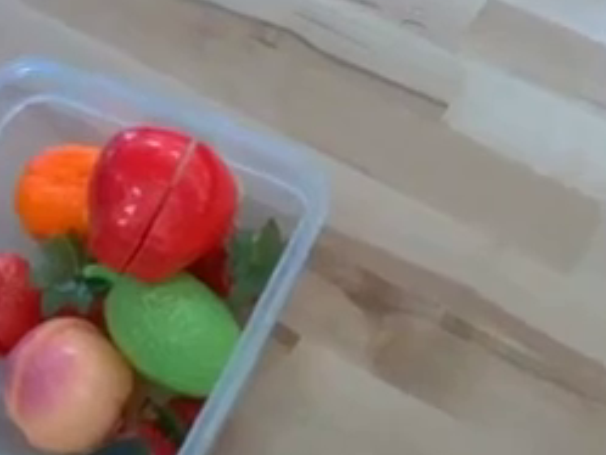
To crop this photo so the red fruit at (161, 186) is cut out but the produce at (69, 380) stays in, which side should be trimmed: right or left? right
After rotating the photo 90 degrees clockwise, is the red fruit at (161, 186) higher or lower than the produce? lower
With y measured downward from the top of the image, whose center has the lower y number, the red fruit at (161, 186) or the produce? the red fruit
